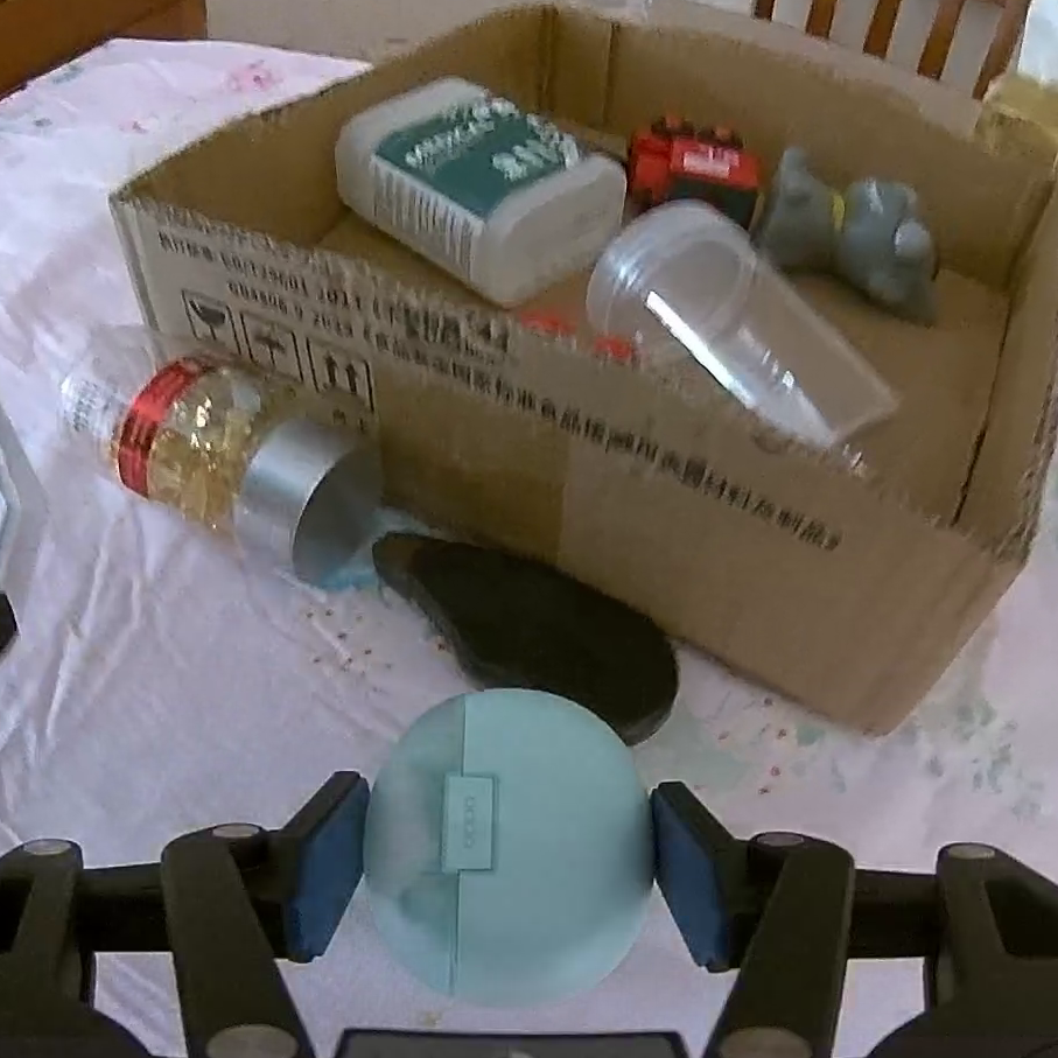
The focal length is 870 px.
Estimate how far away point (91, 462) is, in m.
0.251
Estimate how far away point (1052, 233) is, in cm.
25.7
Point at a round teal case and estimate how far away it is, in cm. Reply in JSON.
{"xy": [506, 848], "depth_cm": 12.6}
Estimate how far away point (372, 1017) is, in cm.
16.9
